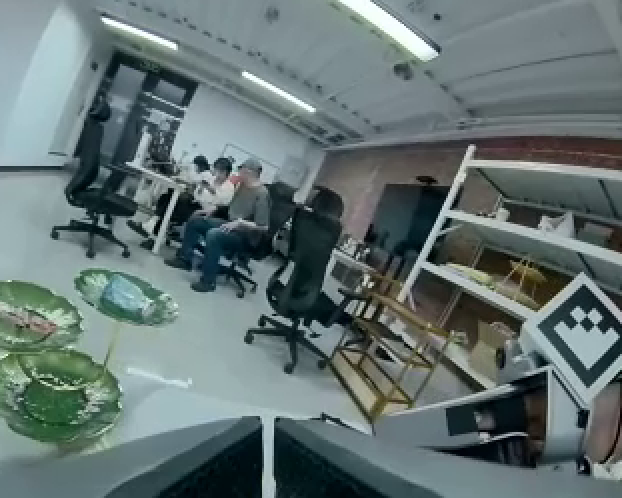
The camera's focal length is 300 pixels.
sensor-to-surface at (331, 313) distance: 1.94 metres
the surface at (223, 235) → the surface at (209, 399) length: 1.94 metres
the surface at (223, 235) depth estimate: 2.46 metres
